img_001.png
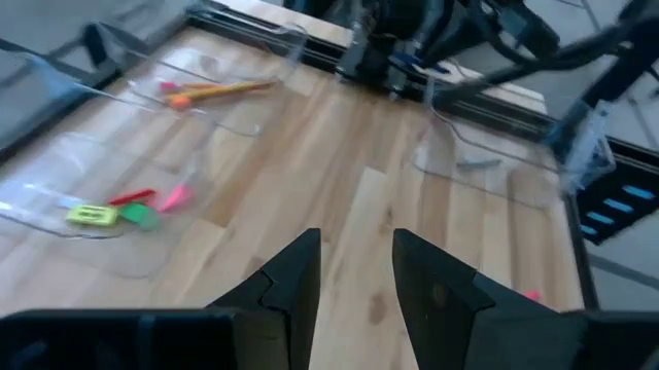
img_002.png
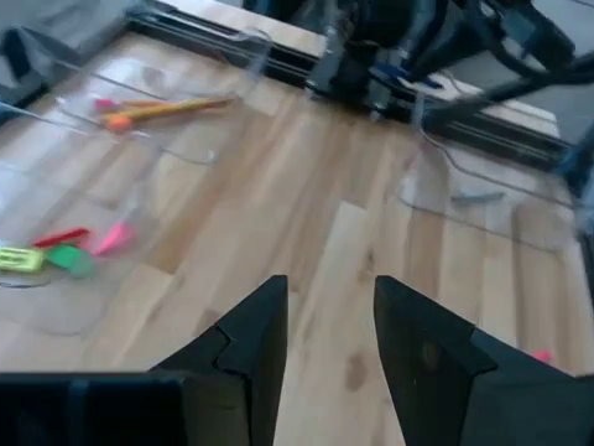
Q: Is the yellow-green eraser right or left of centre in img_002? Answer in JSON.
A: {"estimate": "left"}
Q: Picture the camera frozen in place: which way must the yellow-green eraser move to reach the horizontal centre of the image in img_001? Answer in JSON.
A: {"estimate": "right"}
